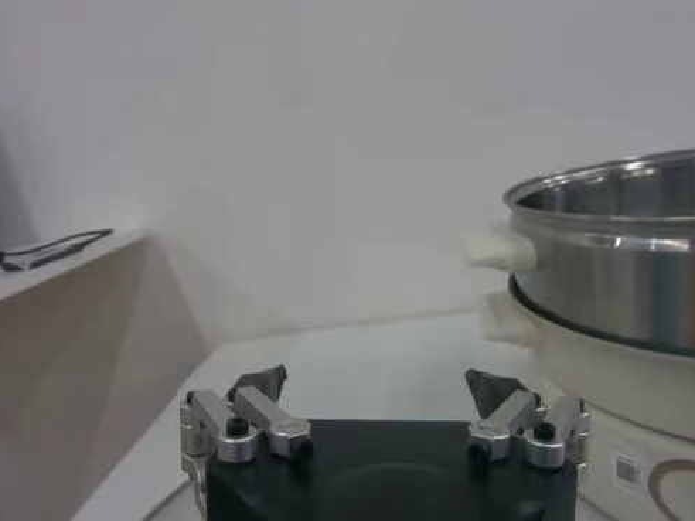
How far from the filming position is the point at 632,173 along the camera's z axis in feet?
1.423

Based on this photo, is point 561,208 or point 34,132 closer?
point 561,208

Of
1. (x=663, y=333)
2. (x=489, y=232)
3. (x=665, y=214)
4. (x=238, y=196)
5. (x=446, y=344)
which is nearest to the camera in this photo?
(x=663, y=333)

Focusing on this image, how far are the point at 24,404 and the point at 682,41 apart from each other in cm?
121.0

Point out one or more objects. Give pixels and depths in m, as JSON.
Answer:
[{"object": "steamer", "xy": [670, 283], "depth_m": 0.232}]

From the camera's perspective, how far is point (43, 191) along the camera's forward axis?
753mm

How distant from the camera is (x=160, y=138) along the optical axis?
27.91 inches

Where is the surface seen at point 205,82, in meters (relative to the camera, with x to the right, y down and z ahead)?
(-0.205, -0.258, 0.681)

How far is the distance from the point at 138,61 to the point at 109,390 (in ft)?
1.843

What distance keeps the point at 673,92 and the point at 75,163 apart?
0.870 meters

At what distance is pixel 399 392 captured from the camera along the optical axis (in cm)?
53.6

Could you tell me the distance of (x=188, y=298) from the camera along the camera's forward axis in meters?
0.773

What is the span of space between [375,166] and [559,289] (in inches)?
16.84

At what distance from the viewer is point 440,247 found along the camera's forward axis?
698mm

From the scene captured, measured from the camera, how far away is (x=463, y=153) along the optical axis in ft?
2.165

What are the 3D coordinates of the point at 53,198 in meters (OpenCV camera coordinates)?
(-0.472, -0.099, 0.754)

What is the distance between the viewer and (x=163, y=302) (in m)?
0.782

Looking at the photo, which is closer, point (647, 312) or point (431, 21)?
point (647, 312)
